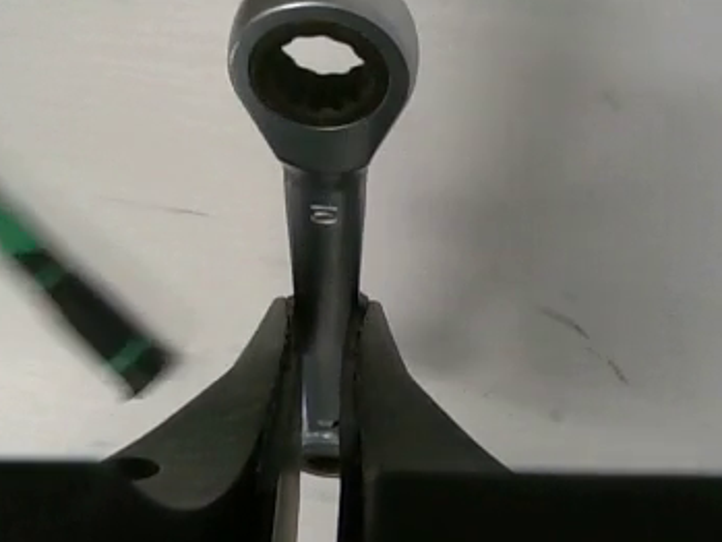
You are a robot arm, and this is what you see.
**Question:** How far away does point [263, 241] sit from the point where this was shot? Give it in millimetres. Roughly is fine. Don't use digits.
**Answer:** two hundred thirty-nine millimetres

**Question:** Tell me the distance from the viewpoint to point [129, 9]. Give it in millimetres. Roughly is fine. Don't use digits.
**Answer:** two hundred seven millimetres

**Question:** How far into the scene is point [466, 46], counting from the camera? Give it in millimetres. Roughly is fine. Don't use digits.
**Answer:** one hundred ninety-two millimetres

